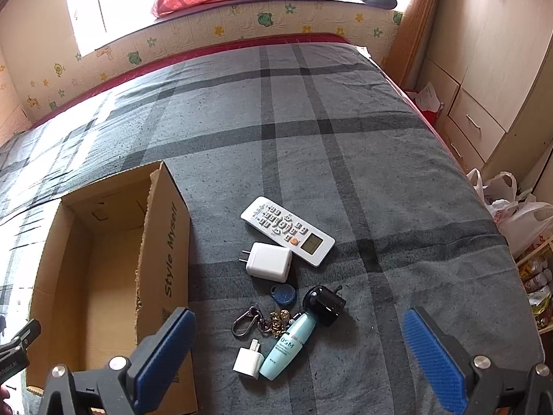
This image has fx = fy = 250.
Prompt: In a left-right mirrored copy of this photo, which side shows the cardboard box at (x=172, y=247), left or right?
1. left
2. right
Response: 2. right

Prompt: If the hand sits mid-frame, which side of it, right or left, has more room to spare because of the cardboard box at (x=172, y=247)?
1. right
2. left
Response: 1. right

